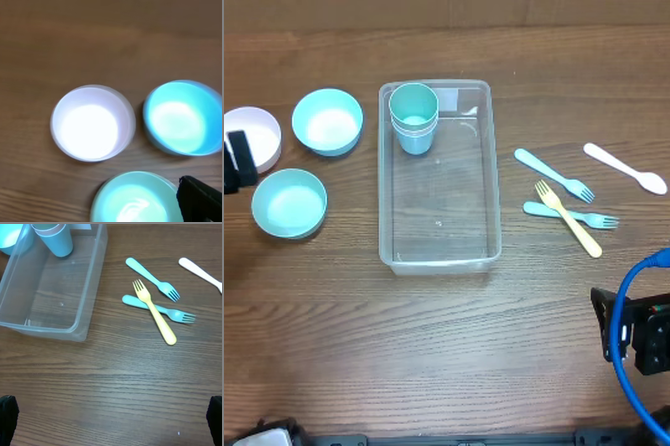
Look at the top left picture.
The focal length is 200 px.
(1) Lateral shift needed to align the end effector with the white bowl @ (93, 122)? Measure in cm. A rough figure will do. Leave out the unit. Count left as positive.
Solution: -2
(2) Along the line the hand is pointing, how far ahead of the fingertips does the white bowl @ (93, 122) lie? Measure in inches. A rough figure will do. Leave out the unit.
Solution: 9
